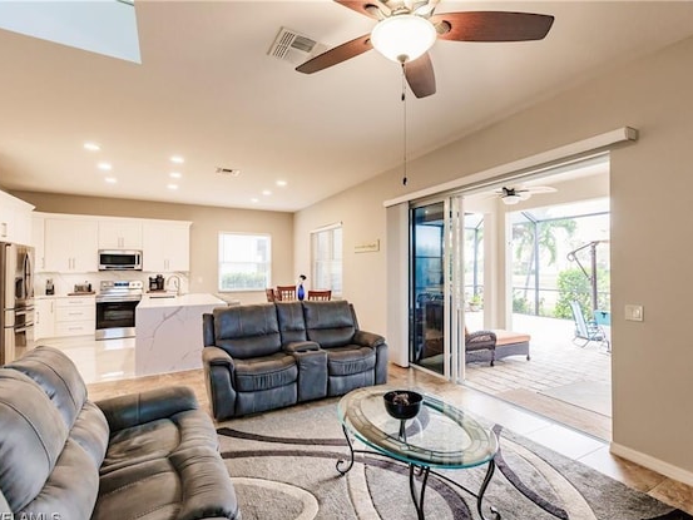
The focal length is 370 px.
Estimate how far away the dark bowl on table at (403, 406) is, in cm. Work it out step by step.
Endpoints: (383, 399), (422, 399)
Physical span ~ 23.9 cm
Apparent span = 422 - 383 = 39 px
Depth = focal length * physical span / apparent span = 370 * 23.9 / 39 = 226.7 cm
